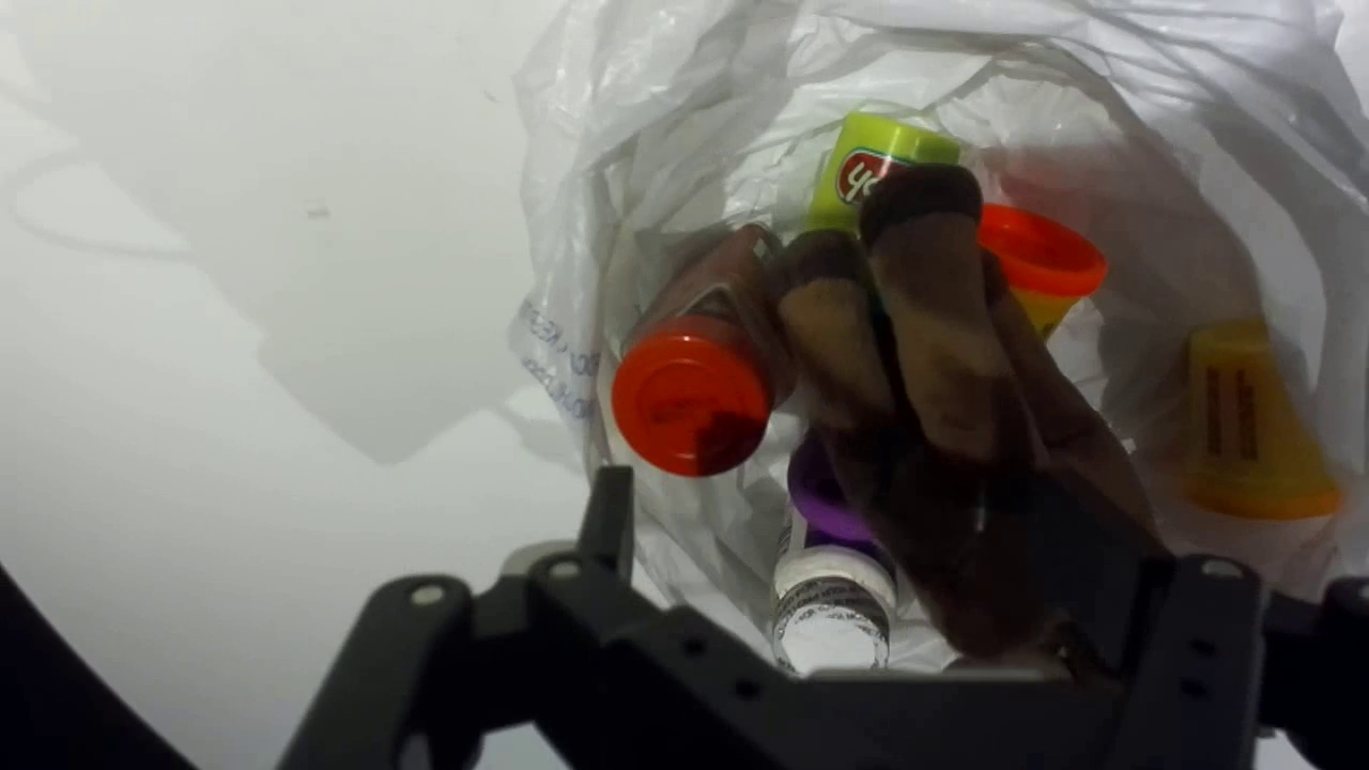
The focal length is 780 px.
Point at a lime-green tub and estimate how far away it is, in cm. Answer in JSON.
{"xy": [877, 151], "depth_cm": 24.2}
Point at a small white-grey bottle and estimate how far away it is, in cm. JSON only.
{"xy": [834, 631], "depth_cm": 26.7}
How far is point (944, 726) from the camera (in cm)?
8.8
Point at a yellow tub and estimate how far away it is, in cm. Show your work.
Position in the image: (1241, 417)
Edges: (1244, 319), (1264, 521)
Span in pixels = √((1264 − 1244)² + (521 − 319)²) = 203 px
Real span ≈ 6.6 cm
Distance from the camera = focal length × real span ÷ span in pixels = 780 × 6.6 ÷ 203 = 25.4 cm
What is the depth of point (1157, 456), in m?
0.289
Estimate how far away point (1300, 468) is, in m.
0.244
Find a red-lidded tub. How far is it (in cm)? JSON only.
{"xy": [690, 400], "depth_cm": 21.1}
